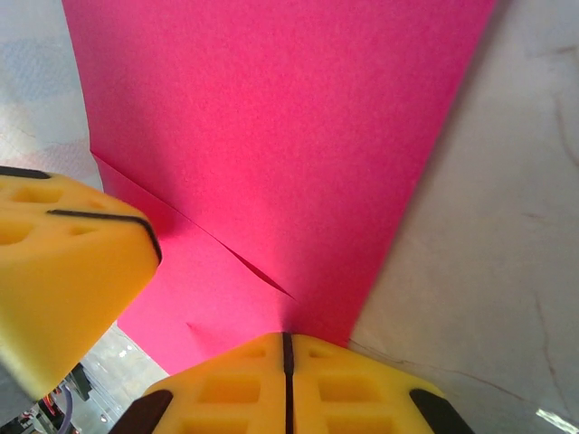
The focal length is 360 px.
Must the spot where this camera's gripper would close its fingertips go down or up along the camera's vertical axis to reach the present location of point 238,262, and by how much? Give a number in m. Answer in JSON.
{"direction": "up", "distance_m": 0.024}

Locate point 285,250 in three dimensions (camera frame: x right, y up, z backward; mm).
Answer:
(0, -7, -77)

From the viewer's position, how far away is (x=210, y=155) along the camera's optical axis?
7.8 centimetres

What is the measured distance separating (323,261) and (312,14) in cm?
4.4

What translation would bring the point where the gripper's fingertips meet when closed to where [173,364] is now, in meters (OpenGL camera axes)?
(-0.050, -0.029, -0.061)

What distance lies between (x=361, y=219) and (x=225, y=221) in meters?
0.04

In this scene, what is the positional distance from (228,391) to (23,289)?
1.73 inches

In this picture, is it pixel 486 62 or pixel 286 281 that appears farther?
pixel 286 281

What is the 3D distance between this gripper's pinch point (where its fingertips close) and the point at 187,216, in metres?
0.04

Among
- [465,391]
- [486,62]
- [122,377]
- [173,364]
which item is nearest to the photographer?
[486,62]

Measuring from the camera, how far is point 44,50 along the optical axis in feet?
0.34

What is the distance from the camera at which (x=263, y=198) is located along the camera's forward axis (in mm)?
74

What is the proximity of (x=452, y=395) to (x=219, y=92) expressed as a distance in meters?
0.07

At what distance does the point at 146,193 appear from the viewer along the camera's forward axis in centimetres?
10.4

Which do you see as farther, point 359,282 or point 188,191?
point 188,191

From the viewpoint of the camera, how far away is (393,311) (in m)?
0.07

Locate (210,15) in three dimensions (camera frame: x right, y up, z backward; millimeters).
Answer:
(-13, 35, -61)

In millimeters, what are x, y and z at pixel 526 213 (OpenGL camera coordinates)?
(31, 1, -45)

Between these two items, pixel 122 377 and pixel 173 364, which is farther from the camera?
pixel 122 377

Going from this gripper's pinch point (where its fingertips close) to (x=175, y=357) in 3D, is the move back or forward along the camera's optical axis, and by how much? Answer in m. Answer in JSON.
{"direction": "forward", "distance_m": 0.056}

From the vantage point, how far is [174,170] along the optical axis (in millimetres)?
90

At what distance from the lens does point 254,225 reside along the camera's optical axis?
0.08 metres

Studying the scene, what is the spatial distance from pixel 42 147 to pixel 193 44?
0.358ft

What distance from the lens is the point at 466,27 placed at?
4.0cm

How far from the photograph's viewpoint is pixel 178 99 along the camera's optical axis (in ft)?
0.25

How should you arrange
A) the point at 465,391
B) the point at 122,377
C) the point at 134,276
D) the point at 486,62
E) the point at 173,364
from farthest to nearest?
the point at 122,377 > the point at 173,364 > the point at 134,276 > the point at 465,391 > the point at 486,62

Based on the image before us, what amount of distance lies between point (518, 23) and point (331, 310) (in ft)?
0.19
